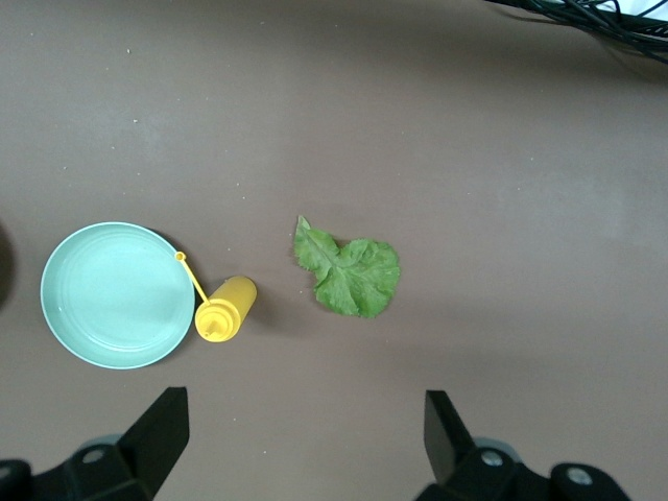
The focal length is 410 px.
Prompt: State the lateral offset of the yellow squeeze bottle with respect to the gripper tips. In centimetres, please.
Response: left by 10.4 centimetres

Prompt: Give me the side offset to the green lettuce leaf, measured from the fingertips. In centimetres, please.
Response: right by 4.5 centimetres

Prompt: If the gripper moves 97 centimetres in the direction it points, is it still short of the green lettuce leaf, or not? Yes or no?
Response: no

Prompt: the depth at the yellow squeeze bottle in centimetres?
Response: 41.2 centimetres

